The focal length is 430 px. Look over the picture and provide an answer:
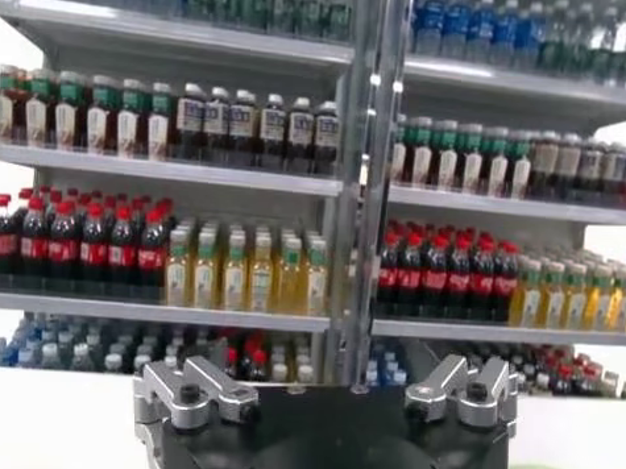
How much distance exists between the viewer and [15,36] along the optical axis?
4.764 ft

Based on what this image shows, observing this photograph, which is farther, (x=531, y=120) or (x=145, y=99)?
(x=531, y=120)

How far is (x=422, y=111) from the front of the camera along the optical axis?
4.747 ft

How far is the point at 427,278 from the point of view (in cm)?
121.1

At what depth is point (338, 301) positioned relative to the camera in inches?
43.52

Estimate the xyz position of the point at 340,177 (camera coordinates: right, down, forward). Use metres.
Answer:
(0.072, -0.151, 1.150)

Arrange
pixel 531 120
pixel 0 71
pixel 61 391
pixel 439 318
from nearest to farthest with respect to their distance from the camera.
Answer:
pixel 61 391, pixel 0 71, pixel 439 318, pixel 531 120

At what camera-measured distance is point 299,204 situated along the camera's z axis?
56.95 inches

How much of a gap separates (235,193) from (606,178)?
3.661ft

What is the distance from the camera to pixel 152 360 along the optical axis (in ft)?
3.776

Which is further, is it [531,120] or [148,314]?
[531,120]

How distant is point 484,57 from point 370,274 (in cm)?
70.8

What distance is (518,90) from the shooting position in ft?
4.038

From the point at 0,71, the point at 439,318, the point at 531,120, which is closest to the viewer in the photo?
the point at 0,71

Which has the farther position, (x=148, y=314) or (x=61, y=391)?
(x=148, y=314)

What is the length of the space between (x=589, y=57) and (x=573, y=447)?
3.792 feet

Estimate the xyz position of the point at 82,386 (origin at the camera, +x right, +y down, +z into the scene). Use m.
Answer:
(-0.292, 0.193, 0.532)

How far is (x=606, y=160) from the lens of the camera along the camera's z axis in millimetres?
1278

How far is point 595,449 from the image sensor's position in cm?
54.9

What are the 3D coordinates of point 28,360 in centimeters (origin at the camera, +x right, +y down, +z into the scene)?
(-72.1, 31.8, 105.7)

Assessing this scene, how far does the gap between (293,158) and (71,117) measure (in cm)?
55.5

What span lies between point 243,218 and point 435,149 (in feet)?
2.024

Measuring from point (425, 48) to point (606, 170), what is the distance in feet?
2.117
